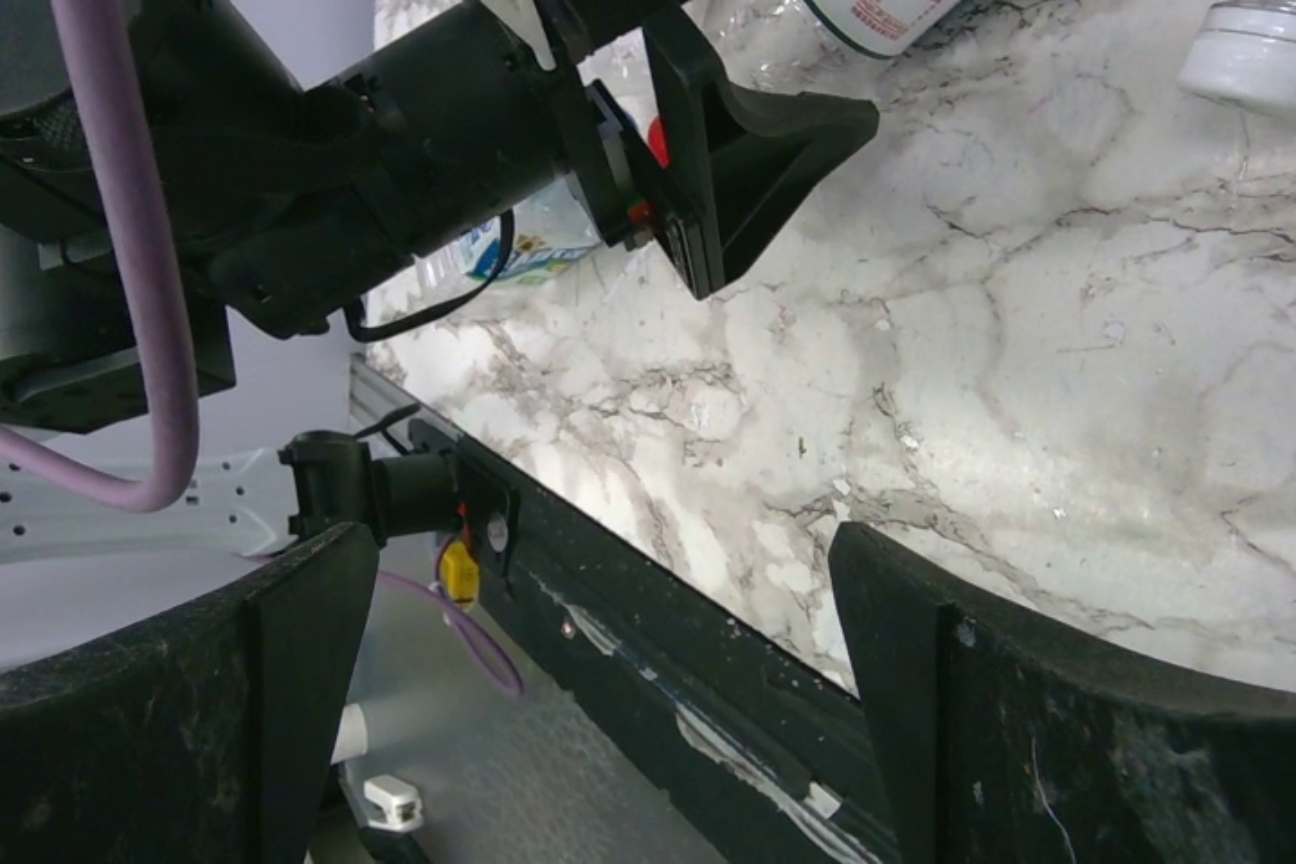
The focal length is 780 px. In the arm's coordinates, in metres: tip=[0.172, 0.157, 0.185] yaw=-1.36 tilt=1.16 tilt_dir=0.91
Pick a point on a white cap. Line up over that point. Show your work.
White cap: at (1271, 62)
Going straight down, the gripper lands at: (1060, 463)
Error right in the picture ≈ 0.060 m
Error up in the picture ≈ 0.098 m
Picture right, in the arm's axes = (cos(yaw), sin(yaw)) = (cos(-1.36), sin(-1.36)) = (0.209, -0.978)
Picture up, in the arm's axes = (-sin(yaw), cos(yaw)) = (0.978, 0.209)
Move = error right · picture right + error up · picture up = 0.060 · (0.209, -0.978) + 0.098 · (0.978, 0.209) = (0.108, -0.038) m
New position = tip + move = (0.172, 0.157) + (0.108, -0.038) = (0.280, 0.119) m
Length of the move = √(0.108² + (-0.038)²) = 0.114 m
Lined up already (within 0.02 m)? 0.114 ≥ 0.02, so no
